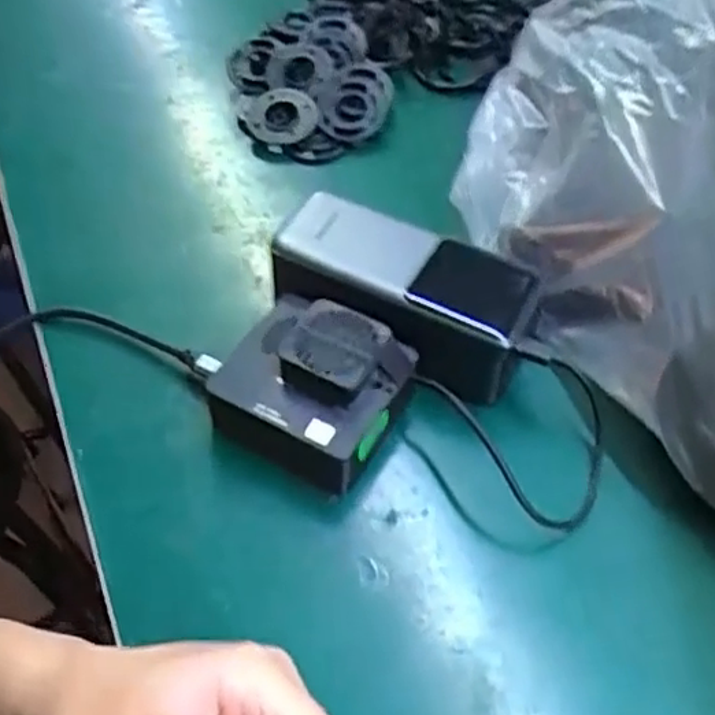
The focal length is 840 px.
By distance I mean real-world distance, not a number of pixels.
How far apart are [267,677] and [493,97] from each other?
376 millimetres

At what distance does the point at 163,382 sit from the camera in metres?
0.423

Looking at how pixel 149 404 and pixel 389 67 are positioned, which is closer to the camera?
pixel 149 404

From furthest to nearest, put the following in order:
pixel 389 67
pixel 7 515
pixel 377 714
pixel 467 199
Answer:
pixel 7 515 → pixel 389 67 → pixel 467 199 → pixel 377 714

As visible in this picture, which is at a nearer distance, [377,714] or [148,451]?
[377,714]

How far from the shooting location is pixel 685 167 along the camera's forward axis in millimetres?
392

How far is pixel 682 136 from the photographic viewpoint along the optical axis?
40.2 centimetres

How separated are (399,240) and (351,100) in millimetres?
156

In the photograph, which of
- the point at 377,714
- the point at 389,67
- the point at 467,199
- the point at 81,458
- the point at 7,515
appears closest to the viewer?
the point at 377,714

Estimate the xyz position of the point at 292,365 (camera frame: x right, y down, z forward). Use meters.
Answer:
(-0.030, 0.003, 0.376)

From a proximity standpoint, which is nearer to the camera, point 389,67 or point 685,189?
point 685,189

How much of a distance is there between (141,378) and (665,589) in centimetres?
26.6

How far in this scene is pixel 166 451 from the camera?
15.46 inches

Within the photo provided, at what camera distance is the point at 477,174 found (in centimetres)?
47.6

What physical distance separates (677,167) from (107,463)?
296 millimetres

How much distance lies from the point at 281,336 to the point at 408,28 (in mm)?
307

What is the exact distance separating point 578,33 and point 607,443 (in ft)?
0.820

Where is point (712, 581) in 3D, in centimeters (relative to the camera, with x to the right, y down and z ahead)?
(15.3, 9.7, 36.6)

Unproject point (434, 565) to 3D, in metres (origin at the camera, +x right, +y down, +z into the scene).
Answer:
(0.033, 0.090, 0.362)

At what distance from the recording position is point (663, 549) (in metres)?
0.374

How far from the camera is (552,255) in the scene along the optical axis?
419 mm

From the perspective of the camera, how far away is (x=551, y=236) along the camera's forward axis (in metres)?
0.424

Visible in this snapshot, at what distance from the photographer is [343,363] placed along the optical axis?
37.6 cm
